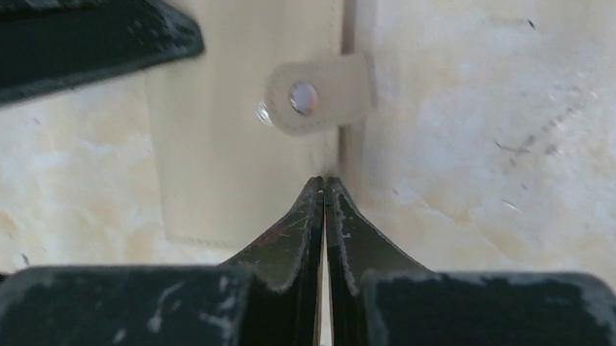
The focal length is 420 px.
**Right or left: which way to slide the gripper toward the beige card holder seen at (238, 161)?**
left

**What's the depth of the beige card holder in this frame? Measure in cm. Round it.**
16 cm

